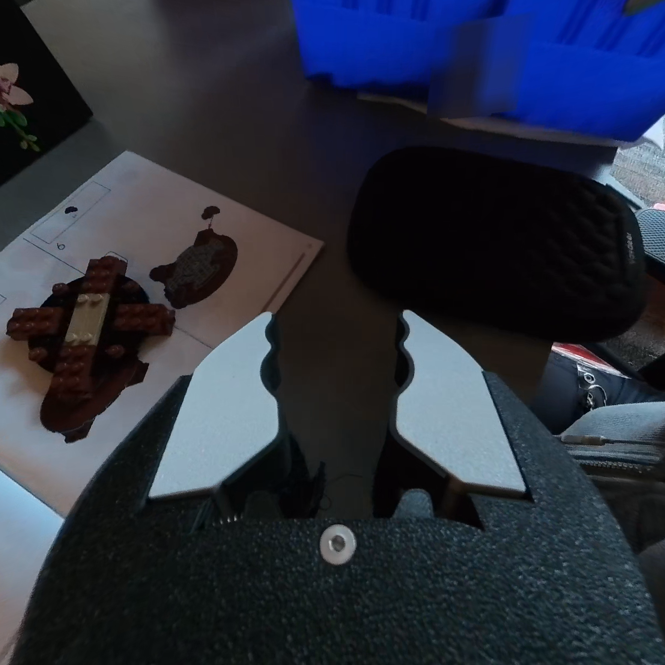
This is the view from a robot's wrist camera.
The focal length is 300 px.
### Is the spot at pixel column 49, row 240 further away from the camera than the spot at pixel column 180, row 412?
Yep

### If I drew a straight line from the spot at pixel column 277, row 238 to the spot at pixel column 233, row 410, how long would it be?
15.2 cm

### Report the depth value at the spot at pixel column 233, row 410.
8.0 cm

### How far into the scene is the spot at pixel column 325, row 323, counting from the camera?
18.3 cm

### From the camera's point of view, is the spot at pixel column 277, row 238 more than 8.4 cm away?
Yep

